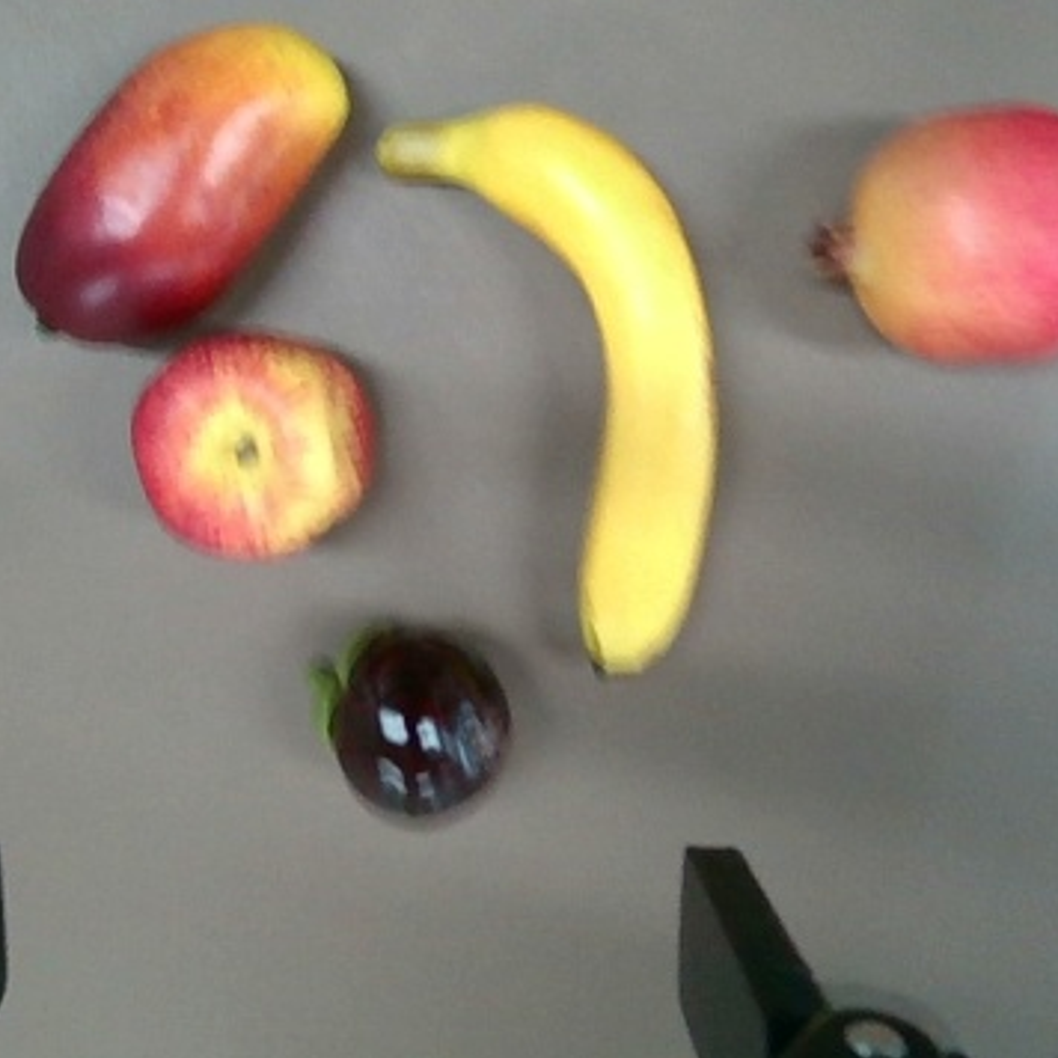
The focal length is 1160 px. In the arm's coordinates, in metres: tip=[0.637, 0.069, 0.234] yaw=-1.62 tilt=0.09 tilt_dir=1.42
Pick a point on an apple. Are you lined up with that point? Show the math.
Apple: pixel (257, 438)
Where the gripper would land: (444, 594)
Offset right in the picture ≈ -0.050 m
Offset up in the picture ≈ 0.059 m
Picture right, in the arm's axes = (cos(yaw), sin(yaw)) = (cos(-1.62), sin(-1.62)) = (-0.049, -0.999)
Picture up, in the arm's axes = (-sin(yaw), cos(yaw)) = (0.999, -0.049)
Move = offset right * picture right + offset up * picture up = -0.050 * (-0.049, -0.999) + 0.059 * (0.999, -0.049) = (0.061, 0.047) m
New position = tip + move = (0.637, 0.069) + (0.061, 0.047) = (0.698, 0.116) m
Distance to move = sqrt(0.061^2 + 0.047^2) = 0.077 m
Lined up (within 0.02 m)? 0.077 >= 0.02, so no
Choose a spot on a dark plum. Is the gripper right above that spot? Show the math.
Dark plum: pixel (414, 711)
Where the gripper would land: (444, 594)
Offset right in the picture ≈ -0.008 m
Offset up in the picture ≈ -0.028 m
Picture right, in the arm's axes = (cos(yaw), sin(yaw)) = (cos(-1.62), sin(-1.62)) = (-0.049, -0.999)
Picture up, in the arm's axes = (-sin(yaw), cos(yaw)) = (0.999, -0.049)
Move = offset right * picture right + offset up * picture up = -0.008 * (-0.049, -0.999) + (-0.028) * (0.999, -0.049) = (-0.028, 0.009) m
New position = tip + move = (0.637, 0.069) + (-0.028, 0.009) = (0.609, 0.078) m
Distance to move = sqrt((-0.028)^2 + 0.009^2) = 0.029 m
Lined up (within 0.02 m)? 0.029 >= 0.02, so no
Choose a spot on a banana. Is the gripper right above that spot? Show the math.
Banana: pixel (566, 179)
Where the gripper would land: (444, 594)
Offset right in the picture ≈ 0.042 m
Offset up in the picture ≈ 0.134 m
Picture right, in the arm's axes = (cos(yaw), sin(yaw)) = (cos(-1.62), sin(-1.62)) = (-0.049, -0.999)
Picture up, in the arm's axes = (-sin(yaw), cos(yaw)) = (0.999, -0.049)
Move = offset right * picture right + offset up * picture up = 0.042 * (-0.049, -0.999) + 0.134 * (0.999, -0.049) = (0.132, -0.049) m
New position = tip + move = (0.637, 0.069) + (0.132, -0.049) = (0.769, 0.020) m
Distance to move = sqrt(0.132^2 + (-0.049)^2) = 0.141 m
Lined up (within 0.02 m)? 0.141 >= 0.02, so no
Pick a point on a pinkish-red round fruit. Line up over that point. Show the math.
Pinkish-red round fruit: pixel (988, 239)
Where the gripper would land: (444, 594)
Offset right in the picture ≈ 0.153 m
Offset up in the picture ≈ 0.110 m
Picture right, in the arm's axes = (cos(yaw), sin(yaw)) = (cos(-1.62), sin(-1.62)) = (-0.049, -0.999)
Picture up, in the arm's axes = (-sin(yaw), cos(yaw)) = (0.999, -0.049)
Move = offset right * picture right + offset up * picture up = 0.153 * (-0.049, -0.999) + 0.110 * (0.999, -0.049) = (0.102, -0.158) m
New position = tip + move = (0.637, 0.069) + (0.102, -0.158) = (0.739, -0.089) m
Distance to move = sqrt(0.102^2 + (-0.158)^2) = 0.188 m
Already lined up (within 0.02 m)? 0.188 >= 0.02, so no
